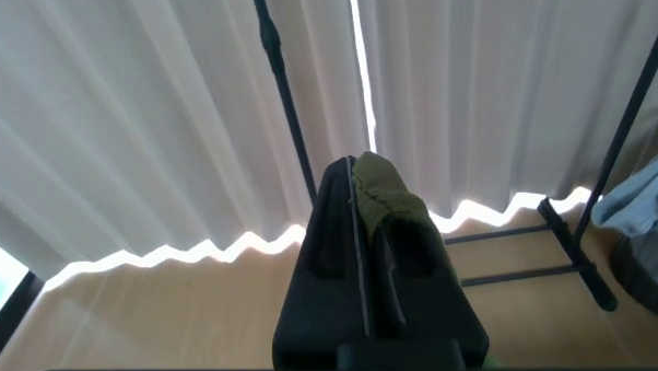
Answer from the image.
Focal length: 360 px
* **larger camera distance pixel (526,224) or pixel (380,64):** pixel (526,224)
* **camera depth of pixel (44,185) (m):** 1.17
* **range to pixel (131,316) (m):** 1.27
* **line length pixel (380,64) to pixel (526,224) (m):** 0.77
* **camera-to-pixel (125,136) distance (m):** 1.02
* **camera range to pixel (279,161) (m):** 1.12
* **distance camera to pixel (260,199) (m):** 1.19
